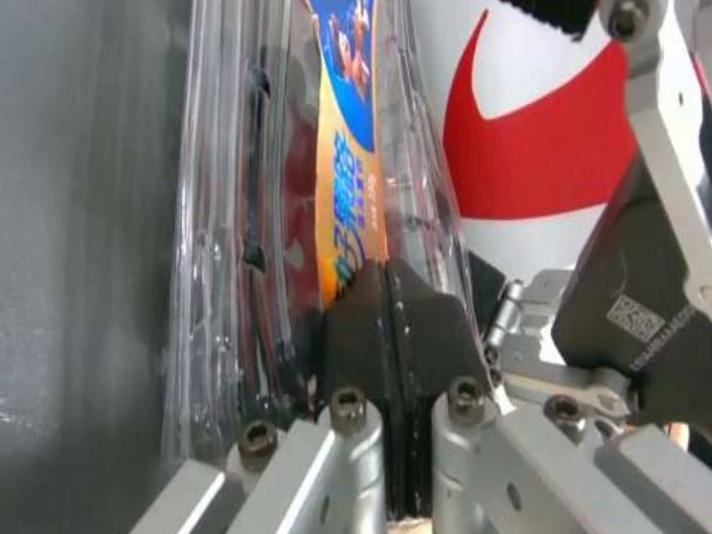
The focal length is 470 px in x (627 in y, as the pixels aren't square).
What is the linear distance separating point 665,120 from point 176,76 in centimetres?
9.5

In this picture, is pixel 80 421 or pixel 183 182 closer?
pixel 80 421

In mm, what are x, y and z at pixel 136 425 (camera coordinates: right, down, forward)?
(-38, 21, 80)

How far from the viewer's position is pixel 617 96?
8.87 inches

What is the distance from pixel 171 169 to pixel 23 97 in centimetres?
2.7

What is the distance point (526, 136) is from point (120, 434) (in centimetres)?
22.5

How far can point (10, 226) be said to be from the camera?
0.220ft

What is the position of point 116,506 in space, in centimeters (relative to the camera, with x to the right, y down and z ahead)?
(-4.0, 3.0, 7.5)

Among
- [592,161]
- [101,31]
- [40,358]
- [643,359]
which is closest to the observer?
[40,358]

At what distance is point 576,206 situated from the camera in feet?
0.753

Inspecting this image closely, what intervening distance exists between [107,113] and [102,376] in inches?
1.47

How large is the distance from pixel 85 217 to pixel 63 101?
0.054ft

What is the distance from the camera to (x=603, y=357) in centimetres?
13.7

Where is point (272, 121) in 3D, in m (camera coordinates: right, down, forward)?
(-0.021, -0.026, 0.112)

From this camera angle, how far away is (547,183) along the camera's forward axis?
0.781 ft

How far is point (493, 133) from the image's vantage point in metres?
0.259

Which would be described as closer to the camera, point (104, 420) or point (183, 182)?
point (104, 420)

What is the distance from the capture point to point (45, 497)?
0.065 m

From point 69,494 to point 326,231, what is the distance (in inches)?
2.83

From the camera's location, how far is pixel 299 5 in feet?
0.413

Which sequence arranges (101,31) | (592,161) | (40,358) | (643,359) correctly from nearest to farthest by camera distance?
(40,358)
(101,31)
(643,359)
(592,161)

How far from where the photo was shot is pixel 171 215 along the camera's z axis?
92mm
